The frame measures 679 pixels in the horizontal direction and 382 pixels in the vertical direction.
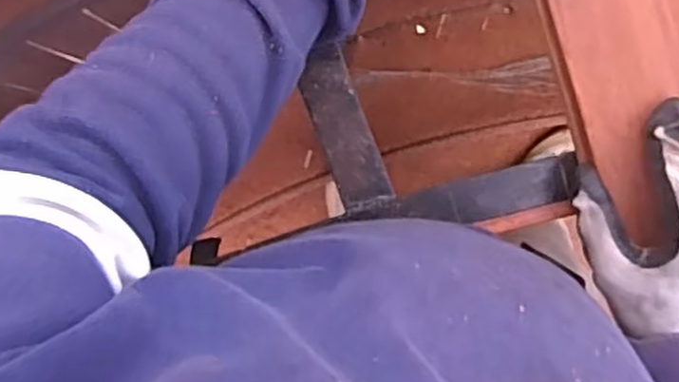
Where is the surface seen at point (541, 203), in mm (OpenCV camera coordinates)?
(126, 6, 474)

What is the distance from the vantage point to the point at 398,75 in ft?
4.137

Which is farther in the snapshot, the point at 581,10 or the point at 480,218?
the point at 480,218

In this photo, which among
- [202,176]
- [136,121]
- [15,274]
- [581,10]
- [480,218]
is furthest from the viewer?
[480,218]

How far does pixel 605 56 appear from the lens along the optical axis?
0.437 meters

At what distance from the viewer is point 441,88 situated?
125.0 cm

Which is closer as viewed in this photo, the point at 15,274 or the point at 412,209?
the point at 15,274

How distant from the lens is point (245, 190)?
1330 millimetres

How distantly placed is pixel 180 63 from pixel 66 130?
6.4 cm

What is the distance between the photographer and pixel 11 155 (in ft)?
1.055

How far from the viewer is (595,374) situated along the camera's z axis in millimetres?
322

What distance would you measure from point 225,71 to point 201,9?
3.3 cm

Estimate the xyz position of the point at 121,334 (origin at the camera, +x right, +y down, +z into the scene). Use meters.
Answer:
(-0.076, 0.049, 0.253)

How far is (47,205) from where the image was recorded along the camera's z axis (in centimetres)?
29.4

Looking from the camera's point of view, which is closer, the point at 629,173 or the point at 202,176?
the point at 202,176

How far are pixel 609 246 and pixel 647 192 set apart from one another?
0.041 m

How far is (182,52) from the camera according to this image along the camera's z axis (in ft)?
1.150

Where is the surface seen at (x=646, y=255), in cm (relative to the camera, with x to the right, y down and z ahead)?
(16.8, 3.4, 42.2)

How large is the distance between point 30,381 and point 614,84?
0.358 meters

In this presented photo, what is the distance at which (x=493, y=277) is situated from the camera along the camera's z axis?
1.164ft

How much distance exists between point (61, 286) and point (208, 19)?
155 millimetres

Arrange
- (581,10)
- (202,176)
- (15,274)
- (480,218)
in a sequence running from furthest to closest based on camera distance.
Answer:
(480,218)
(581,10)
(202,176)
(15,274)

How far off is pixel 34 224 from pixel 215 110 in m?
0.111
